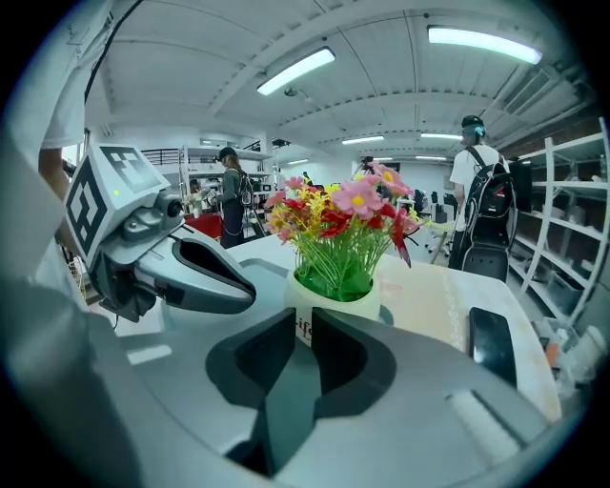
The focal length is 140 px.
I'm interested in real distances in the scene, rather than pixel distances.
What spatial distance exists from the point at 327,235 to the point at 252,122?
4178 millimetres

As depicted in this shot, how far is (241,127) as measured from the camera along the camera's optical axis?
113.01 inches

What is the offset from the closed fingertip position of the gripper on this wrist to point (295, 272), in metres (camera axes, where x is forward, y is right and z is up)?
(0.067, -0.005, 0.012)

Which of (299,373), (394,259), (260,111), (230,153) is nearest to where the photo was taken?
(299,373)

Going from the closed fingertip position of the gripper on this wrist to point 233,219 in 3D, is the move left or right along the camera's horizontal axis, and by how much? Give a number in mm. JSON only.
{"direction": "left", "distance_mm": 793}

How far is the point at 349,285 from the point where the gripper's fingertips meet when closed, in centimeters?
5.7

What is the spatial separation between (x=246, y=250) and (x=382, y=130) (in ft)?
16.501

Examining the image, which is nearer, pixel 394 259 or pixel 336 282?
pixel 336 282

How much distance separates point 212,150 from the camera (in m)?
2.008

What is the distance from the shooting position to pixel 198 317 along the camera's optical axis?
0.181m

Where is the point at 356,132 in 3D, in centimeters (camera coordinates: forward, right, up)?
(383.5, 161.1, 335.8)

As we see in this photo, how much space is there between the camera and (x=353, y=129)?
11.726 feet

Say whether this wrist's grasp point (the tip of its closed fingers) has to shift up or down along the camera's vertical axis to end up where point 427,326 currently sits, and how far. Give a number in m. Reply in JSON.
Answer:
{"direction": "down", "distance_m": 0.075}

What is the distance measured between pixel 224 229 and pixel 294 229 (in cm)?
164.0

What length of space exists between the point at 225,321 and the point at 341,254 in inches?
7.67

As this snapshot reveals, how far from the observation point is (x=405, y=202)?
4385 millimetres

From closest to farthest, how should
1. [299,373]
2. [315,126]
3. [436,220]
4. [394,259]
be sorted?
[299,373], [394,259], [436,220], [315,126]

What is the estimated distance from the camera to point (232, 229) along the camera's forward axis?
4.933 feet

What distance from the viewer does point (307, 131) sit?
3.762 m

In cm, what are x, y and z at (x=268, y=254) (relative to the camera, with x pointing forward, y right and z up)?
(43.3, -11.6, -4.6)

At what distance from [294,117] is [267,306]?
421.9 cm

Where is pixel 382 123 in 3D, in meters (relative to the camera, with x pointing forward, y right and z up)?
(2.992, 2.057, 3.103)

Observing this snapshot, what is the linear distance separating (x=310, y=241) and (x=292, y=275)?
54mm

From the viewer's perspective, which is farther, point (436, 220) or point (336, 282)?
point (436, 220)

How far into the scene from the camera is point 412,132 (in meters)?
3.101

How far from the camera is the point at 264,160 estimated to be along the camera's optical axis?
10.927ft
